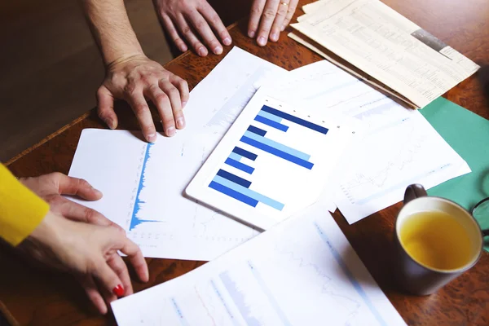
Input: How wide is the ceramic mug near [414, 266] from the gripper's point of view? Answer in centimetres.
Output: Somewhere near 9.4 cm.
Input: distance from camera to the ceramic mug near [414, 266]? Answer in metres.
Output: That's 0.672 m.
